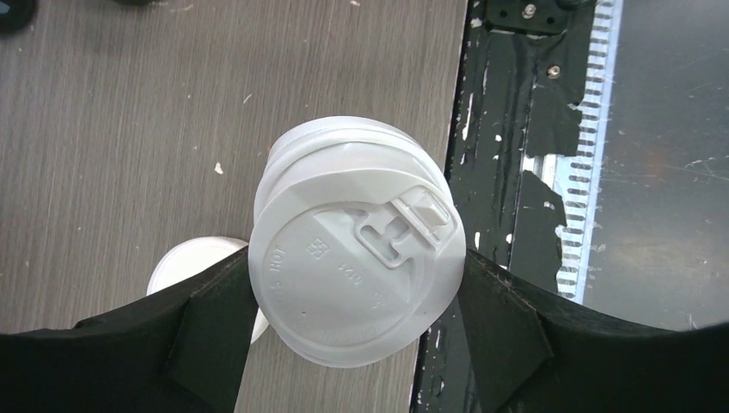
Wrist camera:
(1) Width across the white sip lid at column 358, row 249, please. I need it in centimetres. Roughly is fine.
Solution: 7 centimetres or so.
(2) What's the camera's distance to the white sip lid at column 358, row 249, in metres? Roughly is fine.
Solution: Close to 0.12 metres.
